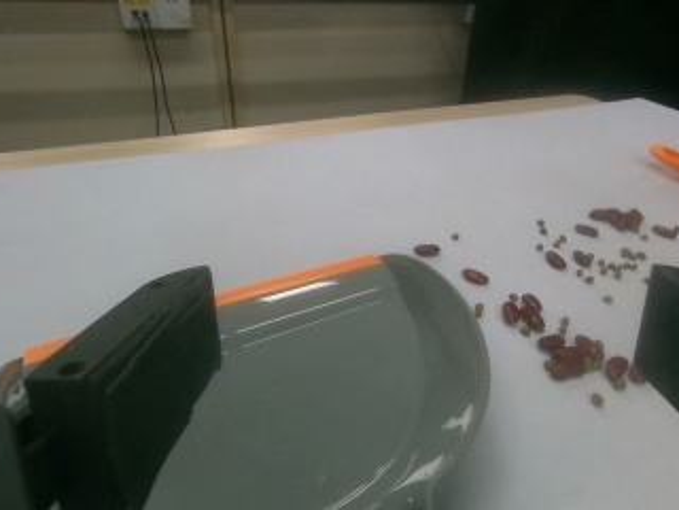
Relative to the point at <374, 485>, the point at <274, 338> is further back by 5.7 cm.
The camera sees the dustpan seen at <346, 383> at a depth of 20.0 cm.
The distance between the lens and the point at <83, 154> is 43.7 cm.
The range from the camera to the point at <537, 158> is 42.1 cm.
